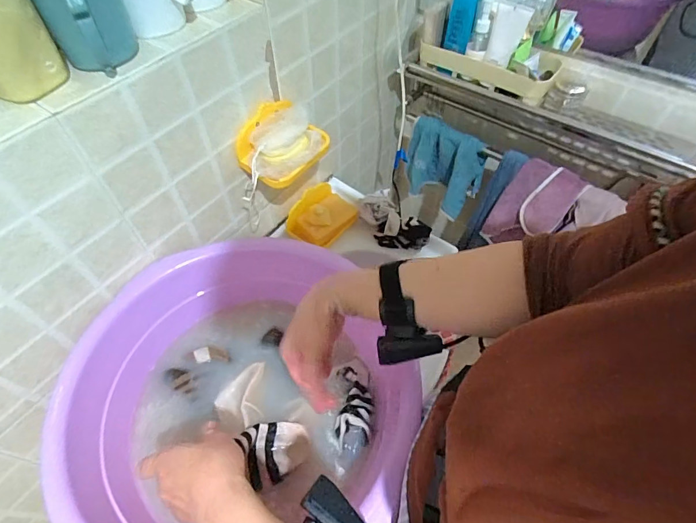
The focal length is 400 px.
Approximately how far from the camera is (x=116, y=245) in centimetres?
51.7

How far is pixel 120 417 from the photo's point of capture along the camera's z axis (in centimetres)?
54.3

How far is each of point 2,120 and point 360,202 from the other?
0.568 metres

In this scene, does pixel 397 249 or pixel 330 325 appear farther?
pixel 397 249

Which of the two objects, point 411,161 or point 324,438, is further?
point 411,161

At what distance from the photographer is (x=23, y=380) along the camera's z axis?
50.7cm

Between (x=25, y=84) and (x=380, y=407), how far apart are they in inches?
21.68

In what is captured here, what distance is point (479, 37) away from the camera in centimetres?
70.9

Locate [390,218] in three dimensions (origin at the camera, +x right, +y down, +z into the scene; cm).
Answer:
(8.1, -8.3, 76.9)

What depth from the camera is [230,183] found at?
2.070 feet

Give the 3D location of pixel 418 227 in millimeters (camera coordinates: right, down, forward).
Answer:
(134, -66, 773)

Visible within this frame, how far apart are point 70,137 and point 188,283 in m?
0.249

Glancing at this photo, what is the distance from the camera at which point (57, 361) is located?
534mm

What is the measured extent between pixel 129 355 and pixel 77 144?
0.290m

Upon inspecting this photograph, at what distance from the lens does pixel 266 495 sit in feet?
1.626

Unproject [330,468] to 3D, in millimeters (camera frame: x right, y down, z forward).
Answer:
(-23, 264, 526)

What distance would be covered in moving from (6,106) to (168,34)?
188mm

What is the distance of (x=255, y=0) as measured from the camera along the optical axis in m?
0.525

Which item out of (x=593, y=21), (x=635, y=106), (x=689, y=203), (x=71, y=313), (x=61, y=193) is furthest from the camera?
(x=593, y=21)

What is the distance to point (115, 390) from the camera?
0.545 m

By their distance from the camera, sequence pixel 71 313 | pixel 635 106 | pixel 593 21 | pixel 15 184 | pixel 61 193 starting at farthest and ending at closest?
pixel 593 21 > pixel 635 106 > pixel 71 313 > pixel 61 193 > pixel 15 184

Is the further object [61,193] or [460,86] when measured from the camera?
[460,86]

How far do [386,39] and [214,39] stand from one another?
1.276 ft
